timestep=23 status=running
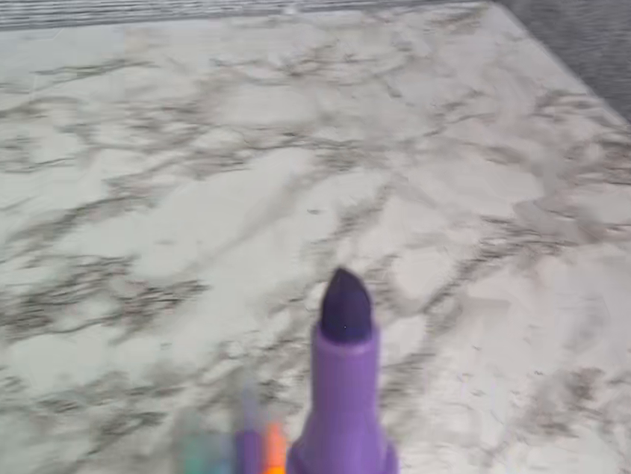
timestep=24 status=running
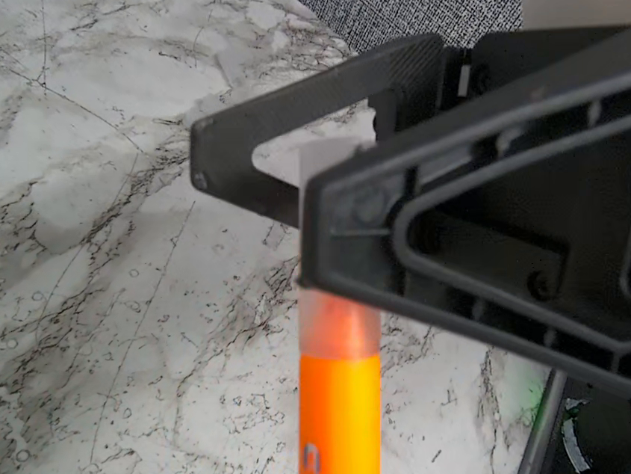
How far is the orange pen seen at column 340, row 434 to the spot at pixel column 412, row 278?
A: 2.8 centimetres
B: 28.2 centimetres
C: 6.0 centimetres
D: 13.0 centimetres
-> A
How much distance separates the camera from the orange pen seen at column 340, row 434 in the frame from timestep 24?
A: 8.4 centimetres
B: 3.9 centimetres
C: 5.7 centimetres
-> A
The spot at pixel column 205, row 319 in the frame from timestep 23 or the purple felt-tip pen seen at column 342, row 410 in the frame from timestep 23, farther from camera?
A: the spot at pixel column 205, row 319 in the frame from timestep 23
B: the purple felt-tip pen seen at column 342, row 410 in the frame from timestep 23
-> A
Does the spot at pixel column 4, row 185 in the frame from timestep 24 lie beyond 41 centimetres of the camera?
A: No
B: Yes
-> A
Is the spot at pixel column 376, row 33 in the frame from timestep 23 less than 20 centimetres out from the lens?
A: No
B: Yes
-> A
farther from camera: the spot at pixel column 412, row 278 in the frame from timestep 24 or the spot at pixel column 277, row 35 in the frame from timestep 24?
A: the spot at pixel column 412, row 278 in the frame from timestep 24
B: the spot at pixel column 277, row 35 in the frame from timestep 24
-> B
